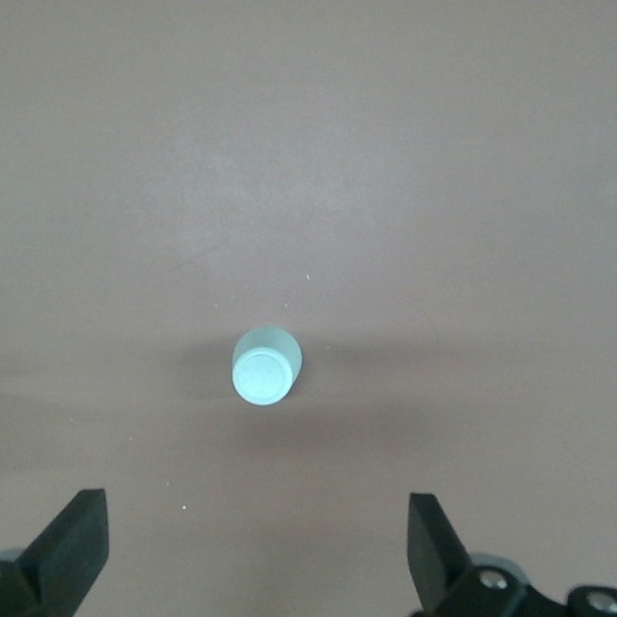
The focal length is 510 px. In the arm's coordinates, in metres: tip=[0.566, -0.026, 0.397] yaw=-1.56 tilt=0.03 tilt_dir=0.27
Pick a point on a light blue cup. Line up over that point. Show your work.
Light blue cup: pixel (268, 353)
Where the gripper would land: (285, 350)
Gap right in the picture ≈ -0.015 m
Gap up in the picture ≈ 0.000 m
Picture right, in the arm's axes = (cos(yaw), sin(yaw)) = (cos(-1.56), sin(-1.56)) = (0.011, -1.000)
Picture up, in the arm's axes = (-sin(yaw), cos(yaw)) = (1.000, 0.011)
Move = gap right * picture right + gap up * picture up = -0.015 * (0.011, -1.000) + 0.000 * (1.000, 0.011) = (0.000, 0.015) m
Goal = tip + move = (0.566, -0.026) + (0.000, 0.015) = (0.566, -0.011) m
Distance to move = sqrt(0.000^2 + 0.015^2) = 0.015 m
Lined up to begin with (within 0.02 m)? 0.015 < 0.02, so yes
